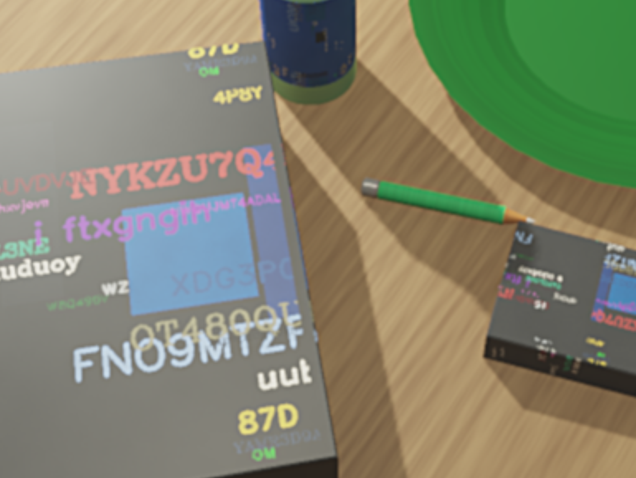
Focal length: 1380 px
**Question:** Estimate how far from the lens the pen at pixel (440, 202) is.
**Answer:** The pen at pixel (440, 202) is at a depth of 67.5 cm.

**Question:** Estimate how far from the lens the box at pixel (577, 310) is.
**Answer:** The box at pixel (577, 310) is at a depth of 62.5 cm.

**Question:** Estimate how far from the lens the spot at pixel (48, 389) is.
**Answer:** The spot at pixel (48, 389) is at a depth of 56.5 cm.

